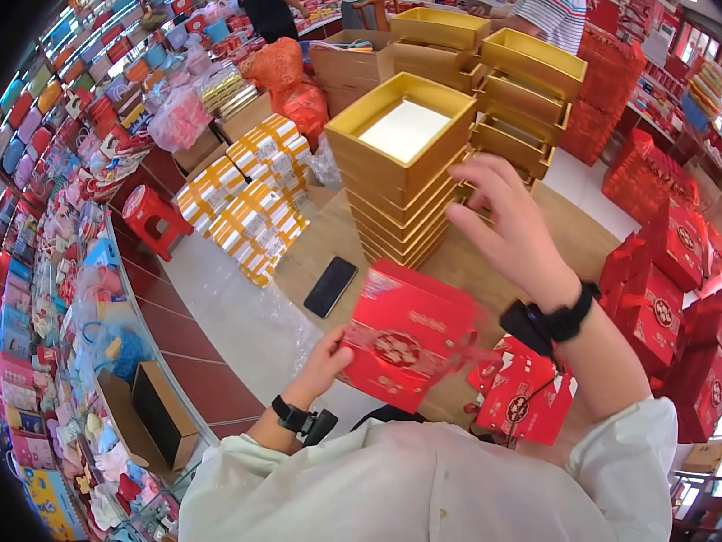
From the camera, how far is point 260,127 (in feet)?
4.308

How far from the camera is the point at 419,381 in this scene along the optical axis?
33.8 cm

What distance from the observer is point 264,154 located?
129.2 cm

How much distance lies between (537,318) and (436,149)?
211mm

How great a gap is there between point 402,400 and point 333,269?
437 mm

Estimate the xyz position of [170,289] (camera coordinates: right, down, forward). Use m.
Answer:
(-1.490, 0.140, 1.789)

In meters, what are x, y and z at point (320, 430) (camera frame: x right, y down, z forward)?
(-0.066, 0.239, 0.368)

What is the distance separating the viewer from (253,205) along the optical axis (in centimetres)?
122.7

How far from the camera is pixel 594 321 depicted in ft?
0.580

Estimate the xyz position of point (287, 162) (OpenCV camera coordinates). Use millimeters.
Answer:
(-415, -592, 1411)

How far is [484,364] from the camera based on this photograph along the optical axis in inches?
22.81

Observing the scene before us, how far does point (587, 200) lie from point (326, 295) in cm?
185.6

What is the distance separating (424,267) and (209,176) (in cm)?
119.6

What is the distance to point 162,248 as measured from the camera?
1852 millimetres

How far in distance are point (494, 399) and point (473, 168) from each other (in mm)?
535

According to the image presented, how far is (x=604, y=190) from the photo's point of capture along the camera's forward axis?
134.8 centimetres

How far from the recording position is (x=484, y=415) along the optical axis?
52.6 cm

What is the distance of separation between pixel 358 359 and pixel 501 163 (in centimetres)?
28.4
